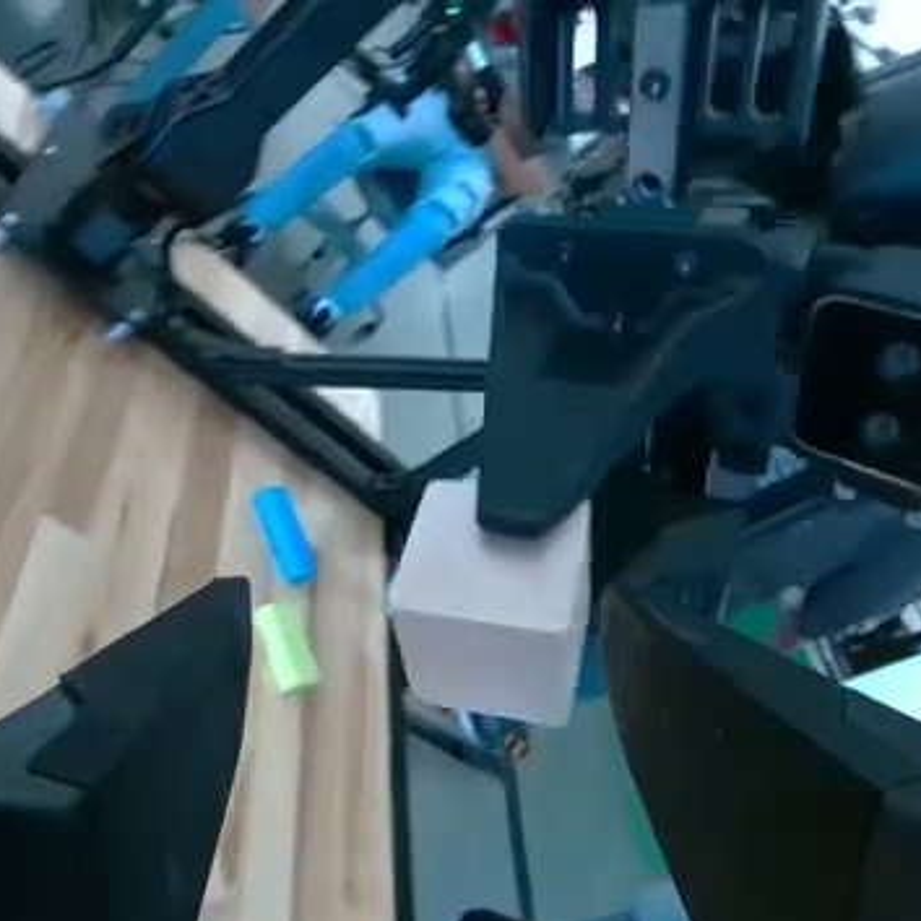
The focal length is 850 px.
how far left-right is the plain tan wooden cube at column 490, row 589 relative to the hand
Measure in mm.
11 right
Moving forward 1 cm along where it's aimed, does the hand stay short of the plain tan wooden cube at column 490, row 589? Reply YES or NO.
YES
